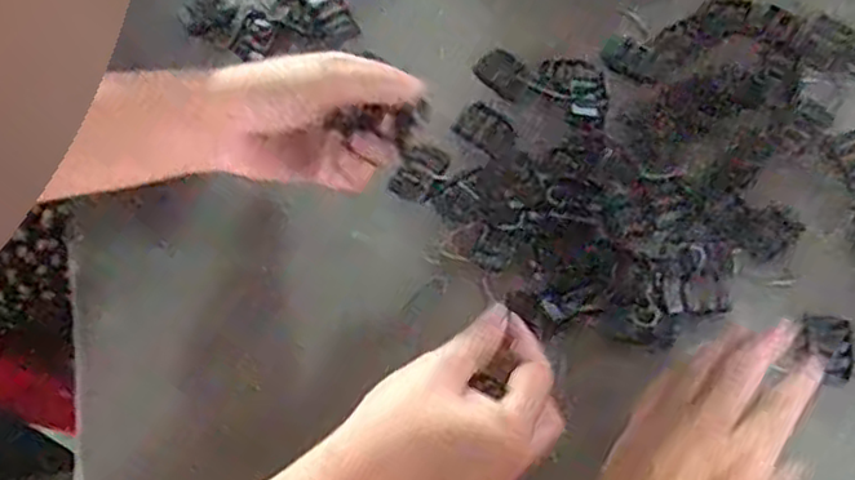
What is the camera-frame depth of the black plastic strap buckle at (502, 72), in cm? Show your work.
Edges: (482, 56), (525, 91)
Physical size across the line of sight ~ 3.6 cm
Size in the image = sqrt((525 - 482)**2 + (91 - 56)**2) = 55 px
Focal length ~ 820 px
Depth = focal length * physical size / size in the image = 820 * 3.6 / 55 = 53.7 cm
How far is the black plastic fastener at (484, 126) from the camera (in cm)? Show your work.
Edges: (462, 110), (513, 145)
Physical size across the line of sight ~ 3.9 cm
Size in the image = sqrt((513 - 462)**2 + (145 - 110)**2) = 62 px
Depth = focal length * physical size / size in the image = 820 * 3.9 / 62 = 51.6 cm
